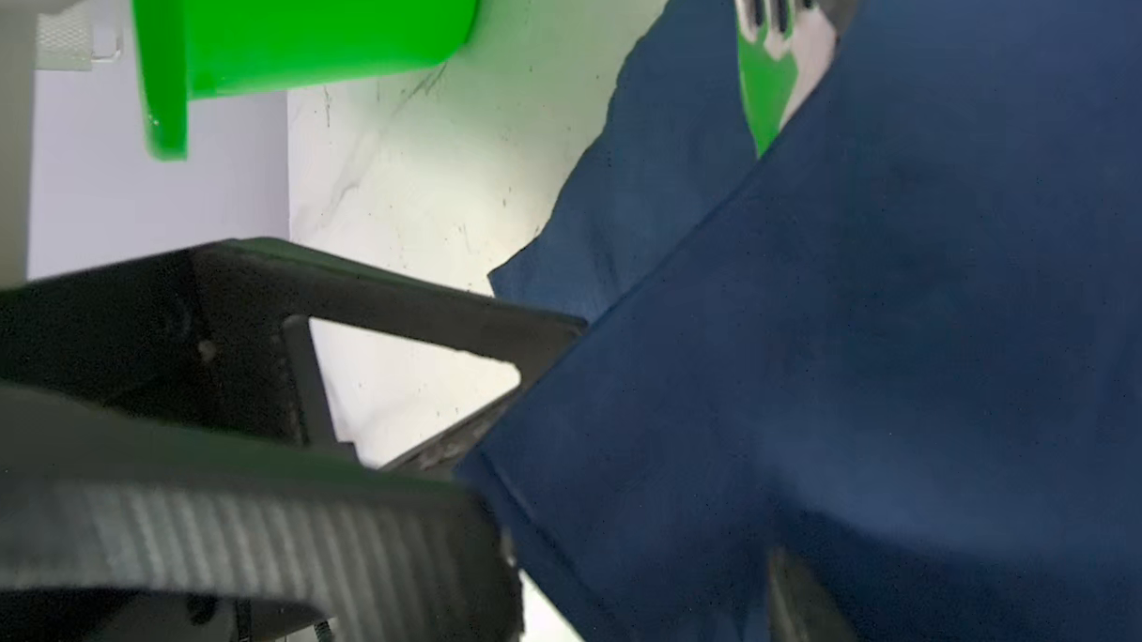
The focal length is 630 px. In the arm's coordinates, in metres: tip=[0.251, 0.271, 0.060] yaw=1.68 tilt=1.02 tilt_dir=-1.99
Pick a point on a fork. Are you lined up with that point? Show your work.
Fork: at (786, 32)
Spot straight below the gripper: (813, 509)
Error right in the image ≈ -0.003 m
Error up in the image ≈ 0.084 m
Image right, in the arm's axes = (cos(yaw), sin(yaw)) = (cos(1.68), sin(1.68)) = (-0.109, 0.994)
Image up, in the arm's axes = (-sin(yaw), cos(yaw)) = (-0.994, -0.109)
Move = error right · image right + error up · image up = -0.003 · (-0.109, 0.994) + 0.084 · (-0.994, -0.109) = (-0.083, -0.012) m
New position = tip + move = (0.251, 0.271) + (-0.083, -0.012) = (0.168, 0.259) m
Distance to move = √((-0.083)² + (-0.012)²) = 0.084 m
Lined up (within 0.02 m)? 0.084 ≥ 0.02, so no
